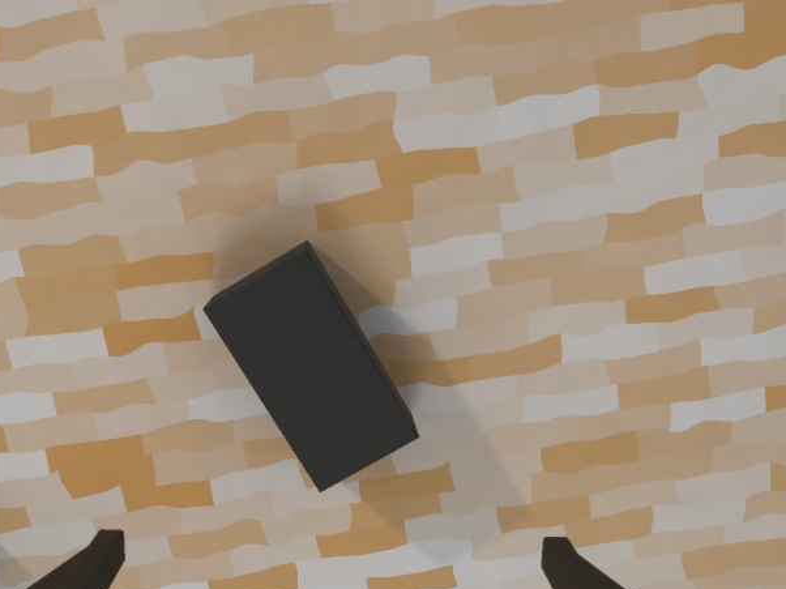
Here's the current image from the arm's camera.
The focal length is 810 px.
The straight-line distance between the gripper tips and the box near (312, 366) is 12.2 cm.
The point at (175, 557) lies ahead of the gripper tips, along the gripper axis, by 15.2 cm.
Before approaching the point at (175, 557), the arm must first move 6.7 cm to the left and 7.7 cm down.
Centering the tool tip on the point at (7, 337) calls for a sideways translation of 12.7 cm to the left.
